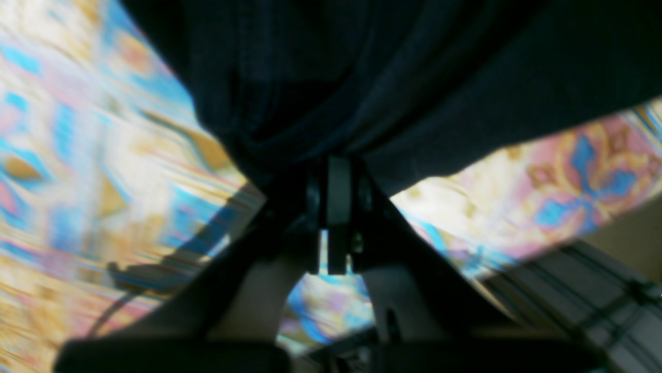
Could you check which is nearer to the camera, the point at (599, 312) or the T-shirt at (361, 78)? The T-shirt at (361, 78).
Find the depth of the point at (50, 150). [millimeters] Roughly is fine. Approximately 102 mm.
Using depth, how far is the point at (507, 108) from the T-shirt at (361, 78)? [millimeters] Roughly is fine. Approximately 68 mm.
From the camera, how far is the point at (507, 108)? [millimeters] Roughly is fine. Approximately 124 mm.
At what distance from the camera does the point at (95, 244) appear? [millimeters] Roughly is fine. Approximately 117 mm.
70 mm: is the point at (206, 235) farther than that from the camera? Yep.
